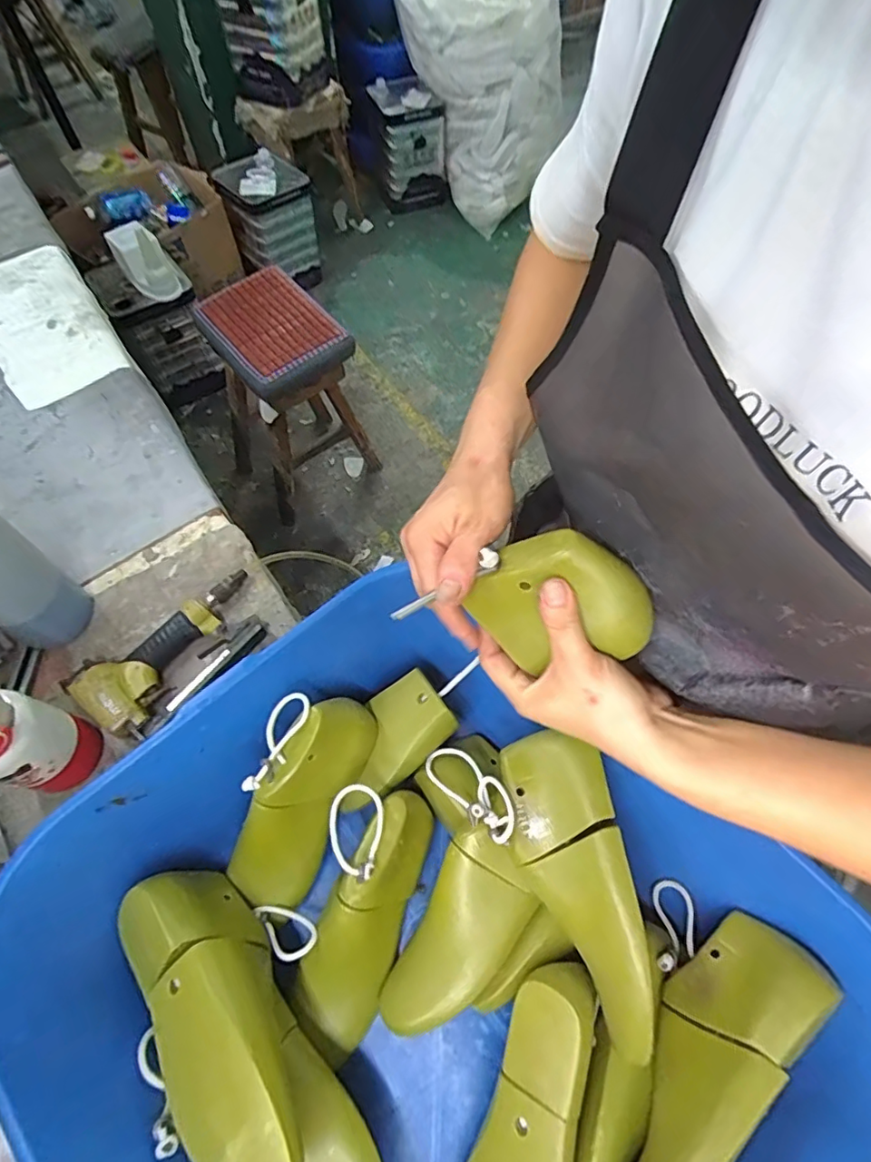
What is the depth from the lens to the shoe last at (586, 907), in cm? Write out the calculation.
Edge pixels: (543, 730), (633, 1064)
Physical size across the line of sight: about 29.3 cm
Apparent size = sqrt((633 - 543)^2 + (1064 - 730)^2) = 346 px
Focal length: about 550 px
Depth = focal length * physical size / apparent size = 550 * 29.3 / 346 = 46.6 cm
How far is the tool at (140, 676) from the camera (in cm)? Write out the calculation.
Edge pixels: (64, 692), (248, 578)
Physical size across the line of sight: about 25.8 cm
Apparent size = sqrt((248 - 64)^2 + (692 - 578)^2) = 216 px
Depth = focal length * physical size / apparent size = 550 * 25.8 / 216 = 65.7 cm
